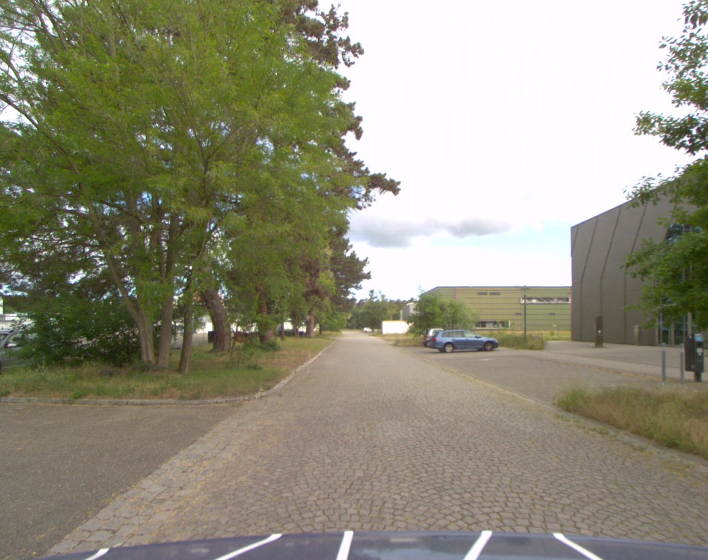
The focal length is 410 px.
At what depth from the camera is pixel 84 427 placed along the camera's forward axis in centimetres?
673

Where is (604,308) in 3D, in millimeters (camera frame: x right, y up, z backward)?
(19000, -2264, -31082)

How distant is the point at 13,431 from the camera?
6397mm

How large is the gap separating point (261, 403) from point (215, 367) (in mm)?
6628

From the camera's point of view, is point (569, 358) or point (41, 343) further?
point (569, 358)

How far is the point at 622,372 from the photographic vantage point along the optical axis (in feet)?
48.8

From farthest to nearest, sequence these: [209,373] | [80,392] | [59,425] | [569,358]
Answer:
1. [569,358]
2. [209,373]
3. [80,392]
4. [59,425]

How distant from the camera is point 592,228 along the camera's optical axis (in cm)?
3331

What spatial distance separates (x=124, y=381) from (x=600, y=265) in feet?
110

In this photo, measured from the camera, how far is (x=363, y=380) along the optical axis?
1286cm

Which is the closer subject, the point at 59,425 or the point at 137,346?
the point at 59,425

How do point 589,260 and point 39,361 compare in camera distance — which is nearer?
point 39,361

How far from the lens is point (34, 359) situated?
10531 millimetres

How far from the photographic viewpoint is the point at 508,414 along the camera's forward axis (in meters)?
8.07

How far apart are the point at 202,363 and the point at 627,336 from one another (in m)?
28.0

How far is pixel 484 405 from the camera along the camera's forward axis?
29.6 ft

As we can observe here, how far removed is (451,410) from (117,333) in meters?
8.85

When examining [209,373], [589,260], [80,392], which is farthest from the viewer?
[589,260]

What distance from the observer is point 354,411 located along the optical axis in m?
8.10

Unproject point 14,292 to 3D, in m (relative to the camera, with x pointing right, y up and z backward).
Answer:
(-13.51, -0.52, -16.14)

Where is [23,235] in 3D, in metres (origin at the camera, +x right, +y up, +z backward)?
(-7.40, 0.97, -9.25)

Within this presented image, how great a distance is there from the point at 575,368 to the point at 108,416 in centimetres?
1641

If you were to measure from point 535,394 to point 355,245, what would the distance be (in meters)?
40.9
